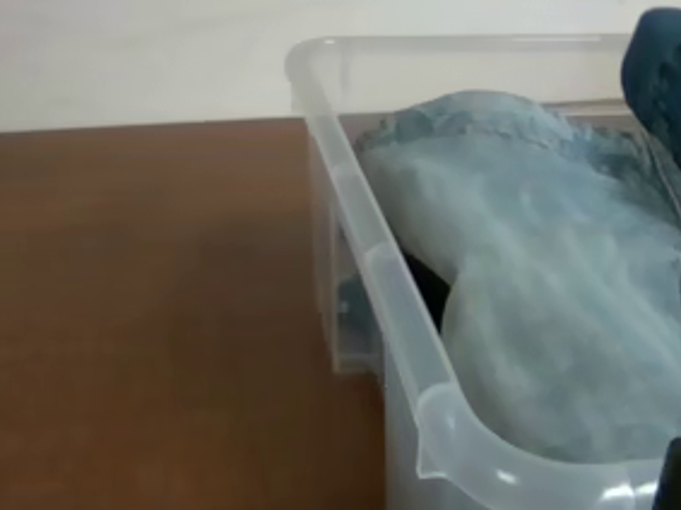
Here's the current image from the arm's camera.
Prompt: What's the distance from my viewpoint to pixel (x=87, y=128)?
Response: That's 59.2 cm.

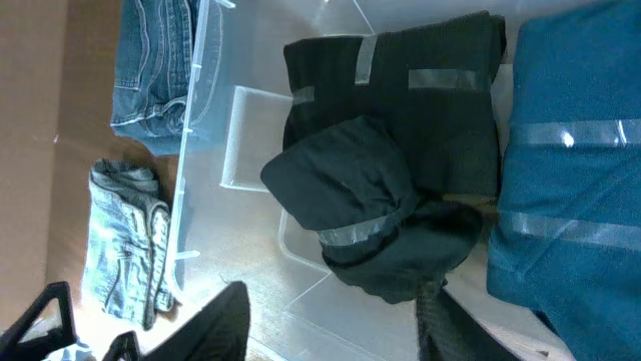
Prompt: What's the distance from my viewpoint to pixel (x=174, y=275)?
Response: That's 26.9 cm.

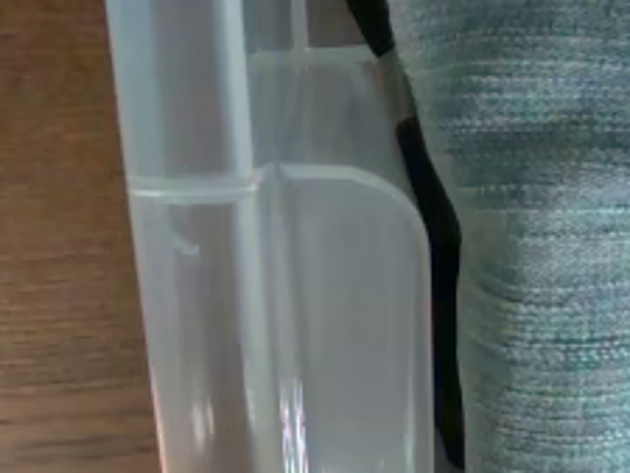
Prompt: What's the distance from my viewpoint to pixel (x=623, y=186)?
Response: That's 9.2 cm.

